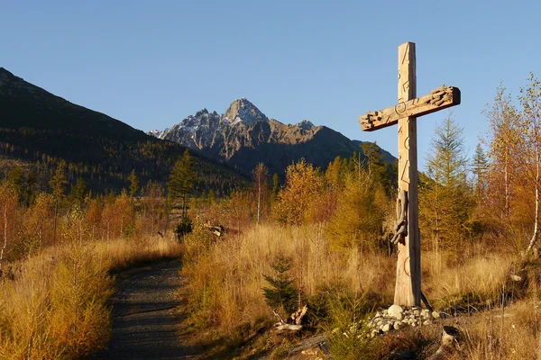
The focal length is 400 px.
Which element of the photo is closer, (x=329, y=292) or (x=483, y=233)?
(x=329, y=292)

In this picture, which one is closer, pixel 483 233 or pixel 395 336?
pixel 395 336

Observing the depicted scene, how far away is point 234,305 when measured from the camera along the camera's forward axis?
767 cm

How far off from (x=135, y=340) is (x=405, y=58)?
6.92m

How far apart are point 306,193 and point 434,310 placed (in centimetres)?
1505

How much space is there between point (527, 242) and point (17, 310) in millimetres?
10318

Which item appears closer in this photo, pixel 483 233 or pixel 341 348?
pixel 341 348

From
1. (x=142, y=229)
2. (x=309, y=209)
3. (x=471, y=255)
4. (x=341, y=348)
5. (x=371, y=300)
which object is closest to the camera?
(x=341, y=348)

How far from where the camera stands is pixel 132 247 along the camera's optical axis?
15.7 metres

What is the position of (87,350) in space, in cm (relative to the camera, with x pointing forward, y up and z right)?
(610, -263, -283)

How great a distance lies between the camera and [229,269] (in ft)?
32.1

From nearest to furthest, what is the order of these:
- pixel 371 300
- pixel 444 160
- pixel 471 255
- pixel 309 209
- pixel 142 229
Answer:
pixel 371 300, pixel 471 255, pixel 444 160, pixel 309 209, pixel 142 229

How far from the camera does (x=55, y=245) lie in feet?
52.1

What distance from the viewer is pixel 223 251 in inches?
437

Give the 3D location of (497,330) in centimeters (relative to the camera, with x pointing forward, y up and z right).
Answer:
(426, -163, 244)

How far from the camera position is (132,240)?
53.8 feet

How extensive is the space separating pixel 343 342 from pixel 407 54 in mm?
4240

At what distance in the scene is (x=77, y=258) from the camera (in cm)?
671

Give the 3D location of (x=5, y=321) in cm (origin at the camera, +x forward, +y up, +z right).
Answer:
(562, -202, -376)

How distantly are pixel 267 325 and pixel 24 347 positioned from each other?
361 centimetres

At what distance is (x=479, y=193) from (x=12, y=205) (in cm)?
1588

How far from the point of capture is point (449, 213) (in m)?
10.9

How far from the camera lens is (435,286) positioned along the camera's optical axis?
24.1 ft
